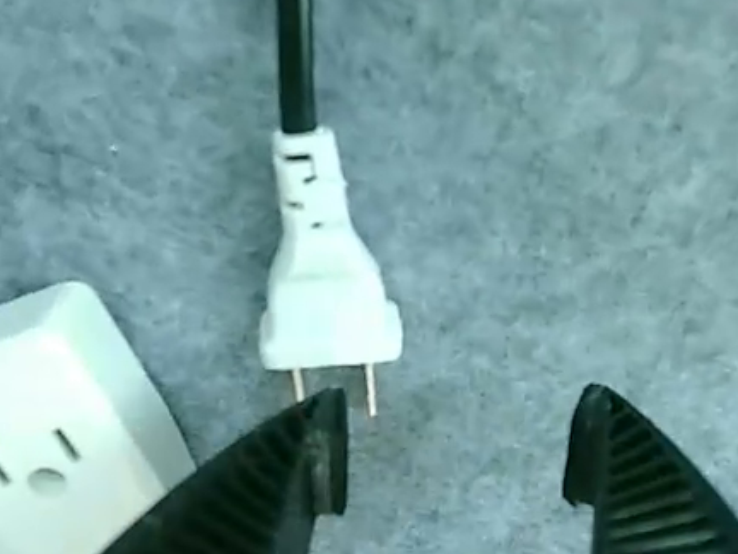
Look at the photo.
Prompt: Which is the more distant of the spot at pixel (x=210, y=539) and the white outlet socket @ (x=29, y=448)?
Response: white outlet socket @ (x=29, y=448)

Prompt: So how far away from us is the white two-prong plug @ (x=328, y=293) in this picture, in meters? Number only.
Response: 0.123

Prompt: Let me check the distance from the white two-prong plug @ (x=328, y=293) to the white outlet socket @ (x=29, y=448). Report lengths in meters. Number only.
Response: 0.052

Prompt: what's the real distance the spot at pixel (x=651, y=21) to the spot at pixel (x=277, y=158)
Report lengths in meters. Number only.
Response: 0.064

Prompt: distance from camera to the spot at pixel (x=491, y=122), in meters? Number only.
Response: 0.128

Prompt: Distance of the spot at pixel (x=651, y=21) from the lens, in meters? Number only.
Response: 0.122

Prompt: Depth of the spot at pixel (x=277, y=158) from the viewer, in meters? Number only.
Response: 0.117

